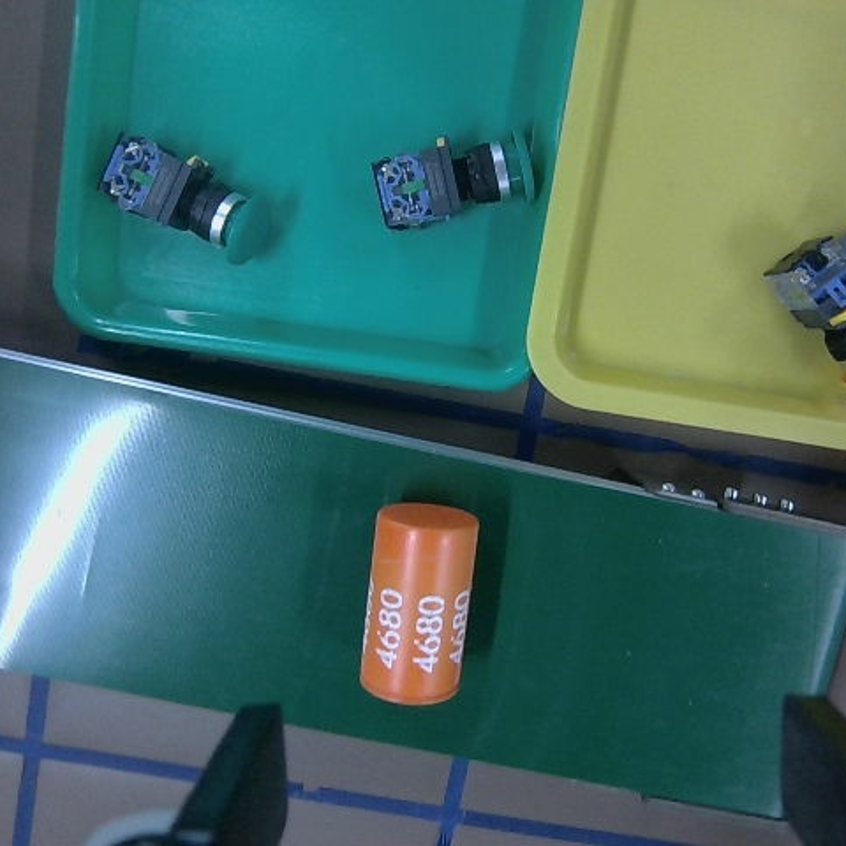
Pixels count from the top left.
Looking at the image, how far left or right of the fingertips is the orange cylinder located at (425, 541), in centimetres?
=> Close to 3.1 cm to the left.
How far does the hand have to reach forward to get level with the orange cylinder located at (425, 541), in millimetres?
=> Still 197 mm.
